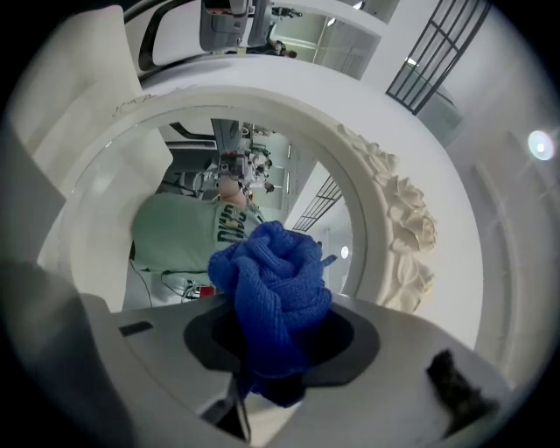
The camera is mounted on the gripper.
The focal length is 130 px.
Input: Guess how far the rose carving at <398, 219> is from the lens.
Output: approximately 11.4 cm
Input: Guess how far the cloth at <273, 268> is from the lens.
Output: approximately 8.5 cm
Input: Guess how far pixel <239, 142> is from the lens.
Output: approximately 98.1 cm
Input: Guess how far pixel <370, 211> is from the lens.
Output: approximately 13.5 cm
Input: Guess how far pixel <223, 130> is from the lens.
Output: approximately 68.7 cm
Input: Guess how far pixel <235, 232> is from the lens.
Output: approximately 62.5 cm
